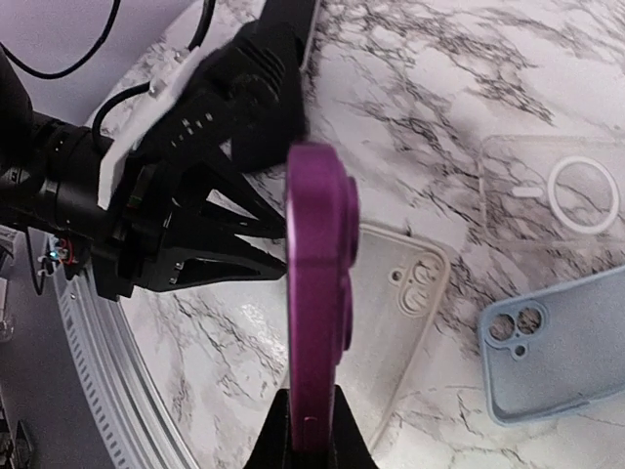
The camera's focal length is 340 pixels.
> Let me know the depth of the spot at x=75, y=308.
35.5 cm
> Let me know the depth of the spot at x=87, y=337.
33.0 cm
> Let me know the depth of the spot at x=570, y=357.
14.6 cm
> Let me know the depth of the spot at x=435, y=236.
20.6 cm
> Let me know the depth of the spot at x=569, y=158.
17.6 cm
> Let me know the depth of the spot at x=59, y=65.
42.2 cm
